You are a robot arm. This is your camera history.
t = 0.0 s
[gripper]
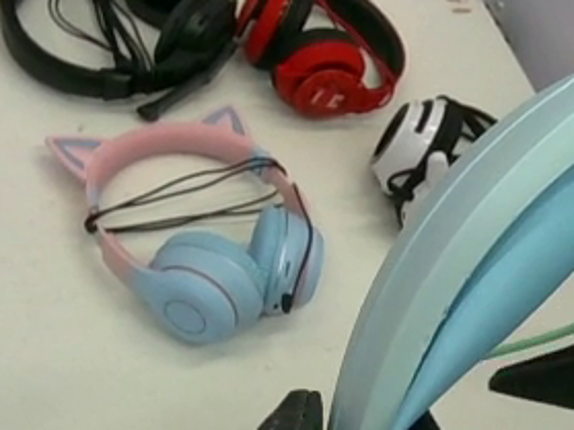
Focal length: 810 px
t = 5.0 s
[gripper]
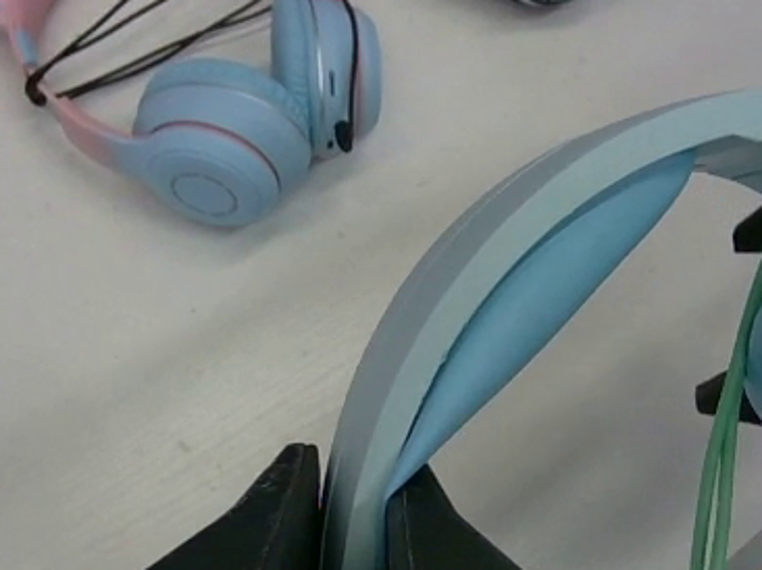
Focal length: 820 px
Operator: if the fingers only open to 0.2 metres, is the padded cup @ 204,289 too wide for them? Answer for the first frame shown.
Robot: no
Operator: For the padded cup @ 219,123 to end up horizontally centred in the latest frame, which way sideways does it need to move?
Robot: right
